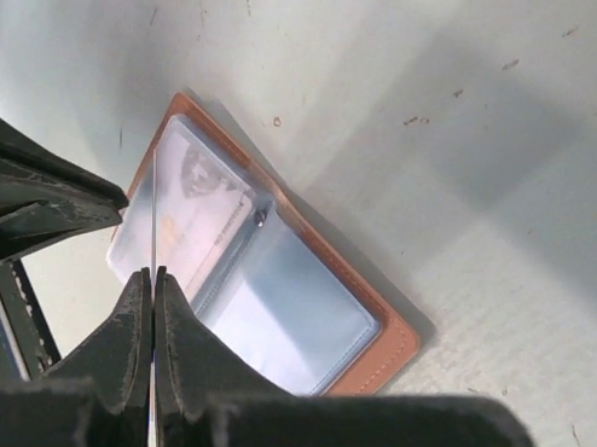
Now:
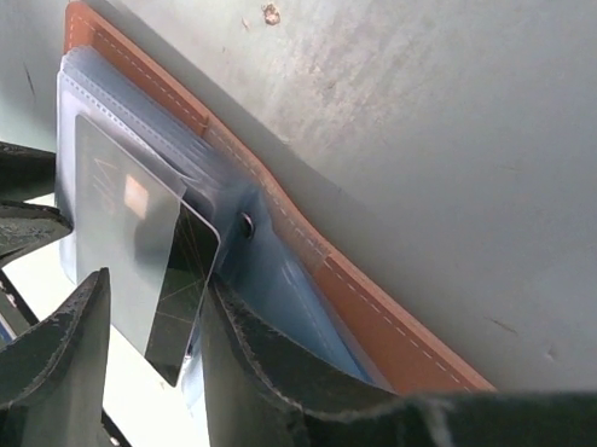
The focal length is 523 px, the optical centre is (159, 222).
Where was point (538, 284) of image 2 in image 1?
[372, 260]
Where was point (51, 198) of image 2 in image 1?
hidden
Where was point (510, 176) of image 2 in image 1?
[365, 206]
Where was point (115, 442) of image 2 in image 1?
hidden
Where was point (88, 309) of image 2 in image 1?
on the gripper
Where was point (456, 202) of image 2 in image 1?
[343, 219]
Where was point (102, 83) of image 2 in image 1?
[179, 139]
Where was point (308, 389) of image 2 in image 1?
on the gripper
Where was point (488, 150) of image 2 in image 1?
[358, 193]
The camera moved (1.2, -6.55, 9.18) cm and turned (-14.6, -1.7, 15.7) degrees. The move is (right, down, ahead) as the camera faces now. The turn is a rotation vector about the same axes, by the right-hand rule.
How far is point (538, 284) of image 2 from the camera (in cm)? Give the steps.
Same point in image 1: (372, 260)
Lens distortion: small
Corrected for the turn = (372, 260) rotated by (14.6, 1.7, -15.7) degrees = (380, 62)
Parallax in y = 62 - 284 = -222 px
Pixels from centre = 62 - 222 = -160 px
Depth = (focal length * move down - pixels from centre * move ahead) / parallax = (523 * (-6.55) - (-160) * 9.18) / (-222) = (-3425.65 - (-1468.8)) / (-222) = -1956.85 / (-222) = 8.8 cm
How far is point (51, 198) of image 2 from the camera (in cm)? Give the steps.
Same point in image 1: hidden, so can't triangulate
Depth by eye: about 21.5 cm
